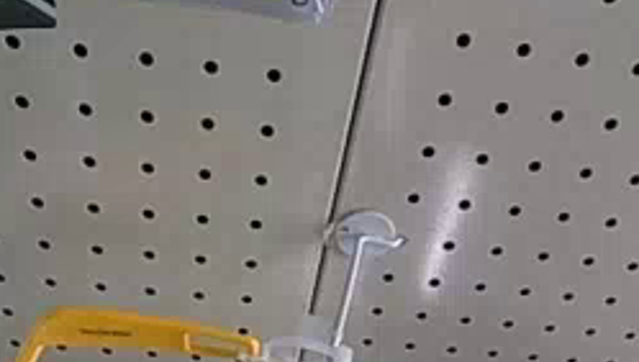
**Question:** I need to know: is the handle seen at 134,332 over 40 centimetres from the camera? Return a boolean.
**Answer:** false

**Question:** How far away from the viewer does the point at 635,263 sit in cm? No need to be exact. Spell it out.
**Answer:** thirty-three centimetres

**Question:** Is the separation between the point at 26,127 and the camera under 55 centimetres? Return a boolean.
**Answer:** true

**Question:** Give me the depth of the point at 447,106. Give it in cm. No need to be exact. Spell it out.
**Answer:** twenty-seven centimetres

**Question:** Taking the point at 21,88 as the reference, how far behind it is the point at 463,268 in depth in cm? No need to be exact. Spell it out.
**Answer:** seven centimetres

